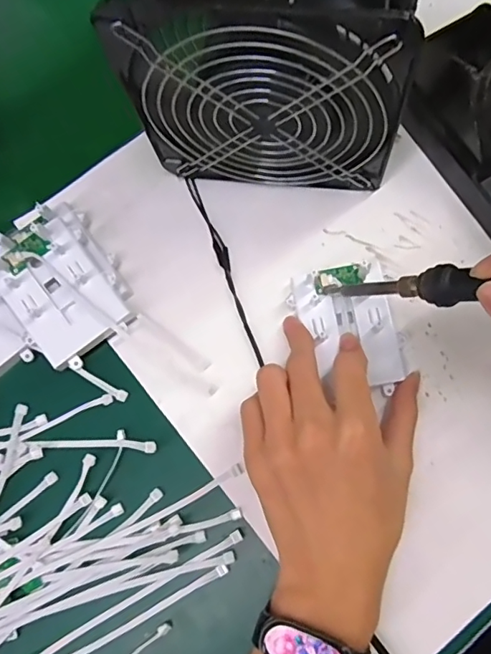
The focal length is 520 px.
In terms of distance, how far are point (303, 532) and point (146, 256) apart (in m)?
0.212

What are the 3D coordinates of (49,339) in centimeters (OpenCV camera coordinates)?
(-12.3, 0.8, 33.6)

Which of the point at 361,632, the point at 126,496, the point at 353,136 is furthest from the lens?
the point at 126,496

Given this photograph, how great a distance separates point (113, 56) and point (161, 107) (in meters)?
0.034

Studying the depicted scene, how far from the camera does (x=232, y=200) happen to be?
0.372m

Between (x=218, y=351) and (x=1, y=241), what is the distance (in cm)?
15.7

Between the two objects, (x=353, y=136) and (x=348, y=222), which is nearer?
(x=353, y=136)

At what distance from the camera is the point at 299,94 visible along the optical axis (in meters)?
0.271

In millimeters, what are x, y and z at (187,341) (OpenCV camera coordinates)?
(-38, 10, 347)

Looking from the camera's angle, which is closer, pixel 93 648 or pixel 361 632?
pixel 361 632

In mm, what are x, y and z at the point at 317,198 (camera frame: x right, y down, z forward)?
(51, -90, 366)

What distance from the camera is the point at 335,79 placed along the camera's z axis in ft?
0.839

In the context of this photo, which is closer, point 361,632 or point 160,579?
point 361,632

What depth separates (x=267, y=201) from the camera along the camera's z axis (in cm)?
36.8

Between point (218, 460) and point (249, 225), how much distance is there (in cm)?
16.1

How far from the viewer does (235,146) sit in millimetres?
323

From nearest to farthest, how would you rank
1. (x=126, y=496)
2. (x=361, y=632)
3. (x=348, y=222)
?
(x=361, y=632) < (x=126, y=496) < (x=348, y=222)

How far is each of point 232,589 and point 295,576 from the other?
6.7 cm

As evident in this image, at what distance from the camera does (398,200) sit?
1.174 ft

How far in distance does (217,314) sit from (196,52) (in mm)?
155

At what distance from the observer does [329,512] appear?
0.847ft

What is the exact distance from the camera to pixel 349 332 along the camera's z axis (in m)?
0.326

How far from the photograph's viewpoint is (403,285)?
289 millimetres
